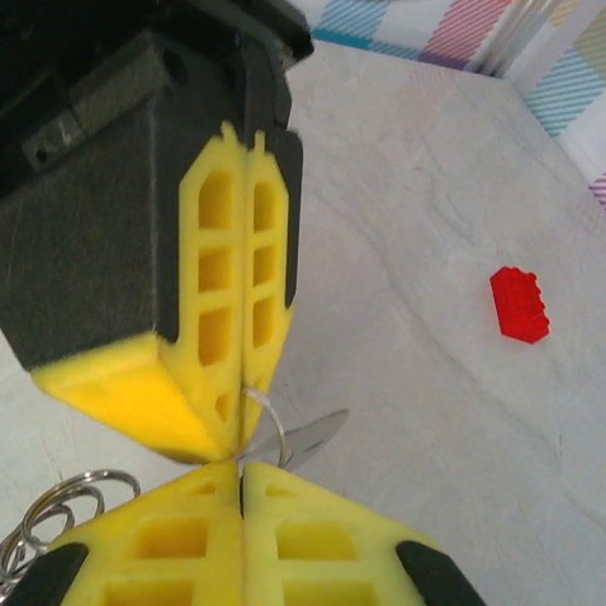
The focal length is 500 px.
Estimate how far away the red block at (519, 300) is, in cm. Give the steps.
Real span ~ 6.9 cm
Endpoints: (512, 266), (528, 343)
Span in the image = sqrt((528 - 512)**2 + (343 - 266)**2) = 79 px
Depth = focal length * real span / span in the image = 500 * 6.9 / 79 = 43.7 cm
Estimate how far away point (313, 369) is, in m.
0.343
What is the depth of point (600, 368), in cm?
42.8
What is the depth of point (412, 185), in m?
0.500
